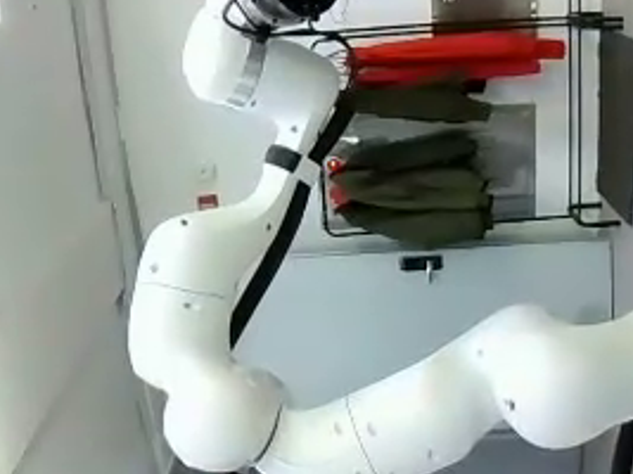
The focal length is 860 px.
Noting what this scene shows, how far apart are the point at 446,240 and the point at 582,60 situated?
121.2 centimetres

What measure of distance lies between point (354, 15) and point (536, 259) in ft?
5.49

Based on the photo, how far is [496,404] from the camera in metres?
0.81

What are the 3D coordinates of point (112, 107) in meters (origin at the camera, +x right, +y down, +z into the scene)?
(-1.094, -0.696, 4.496)

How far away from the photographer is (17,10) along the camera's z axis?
3573 mm

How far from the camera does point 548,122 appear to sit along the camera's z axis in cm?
449.1

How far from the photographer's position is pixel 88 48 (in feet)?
14.03

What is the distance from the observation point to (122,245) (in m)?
4.71

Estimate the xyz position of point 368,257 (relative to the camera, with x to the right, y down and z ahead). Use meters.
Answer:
(0.287, 0.110, 4.739)

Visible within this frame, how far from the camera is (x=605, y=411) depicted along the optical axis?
804mm

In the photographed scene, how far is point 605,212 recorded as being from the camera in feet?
15.11

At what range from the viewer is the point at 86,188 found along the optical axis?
13.971 ft

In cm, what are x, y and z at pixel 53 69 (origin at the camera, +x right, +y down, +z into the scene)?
(-125.2, -80.0, 391.7)

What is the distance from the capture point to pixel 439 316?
486.4cm
